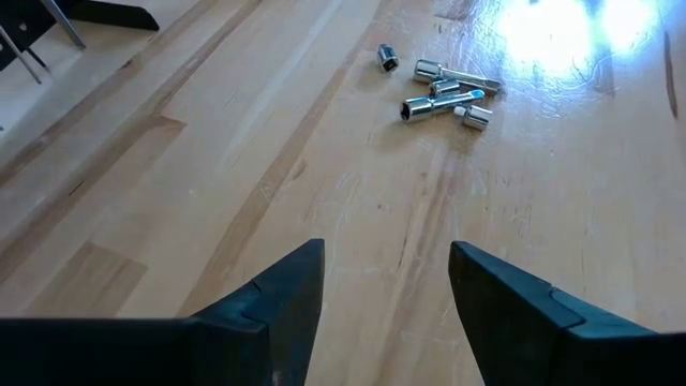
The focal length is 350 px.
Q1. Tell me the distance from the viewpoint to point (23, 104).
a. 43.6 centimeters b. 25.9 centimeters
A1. b. 25.9 centimeters

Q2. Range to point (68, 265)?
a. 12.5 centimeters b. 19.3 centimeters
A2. b. 19.3 centimeters

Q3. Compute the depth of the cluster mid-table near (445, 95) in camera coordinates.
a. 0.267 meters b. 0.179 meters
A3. a. 0.267 meters

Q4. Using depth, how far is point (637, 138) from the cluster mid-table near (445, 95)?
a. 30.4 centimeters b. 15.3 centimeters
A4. b. 15.3 centimeters

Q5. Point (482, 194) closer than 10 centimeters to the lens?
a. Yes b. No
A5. b. No

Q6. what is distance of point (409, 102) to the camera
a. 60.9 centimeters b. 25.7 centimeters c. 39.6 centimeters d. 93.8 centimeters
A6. b. 25.7 centimeters

